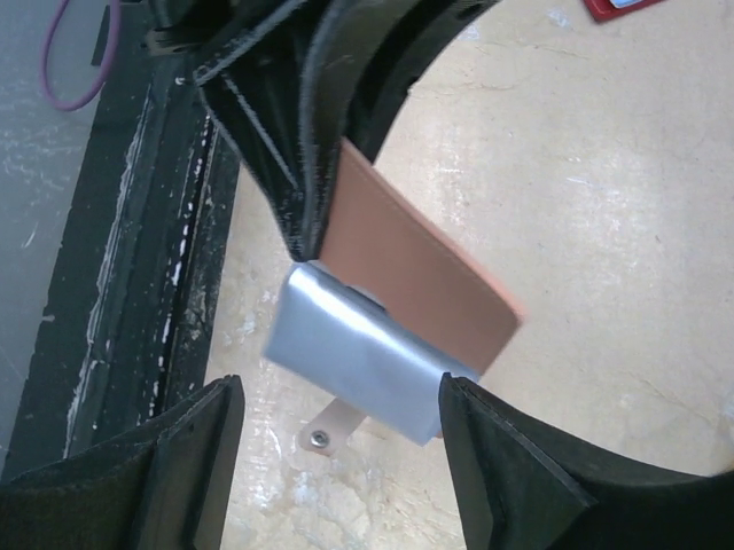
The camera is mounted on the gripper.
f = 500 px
pixel 660,126 distance from lens (inches) ... 14.6
camera range to pixel 404,238 (inches) ... 6.7
pixel 567,449 depth (from camera) (inches) ... 3.4
pixel 545,347 camera depth (inches) ... 13.5
camera range to pixel 728,214 (inches) ... 13.7
depth at pixel 147,520 (inches) ... 3.0
camera-to-pixel 221,288 distance (inches) ... 15.2
